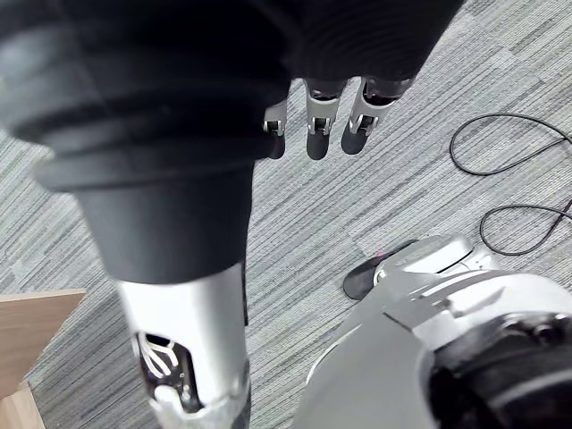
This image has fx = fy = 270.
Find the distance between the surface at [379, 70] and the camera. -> Judging by eye, the surface at [379, 70] is 2.8 inches from the camera.
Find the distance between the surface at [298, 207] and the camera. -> The estimated depth of the surface at [298, 207] from the camera is 24.3 inches.
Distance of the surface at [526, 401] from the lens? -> Measured from the camera, the surface at [526, 401] is 2.4 inches away.
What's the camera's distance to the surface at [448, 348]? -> Looking through the camera, the surface at [448, 348] is about 3.2 inches away.
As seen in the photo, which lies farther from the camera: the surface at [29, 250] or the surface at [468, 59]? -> Of the surface at [29, 250] and the surface at [468, 59], the one with the larger depth is the surface at [29, 250].
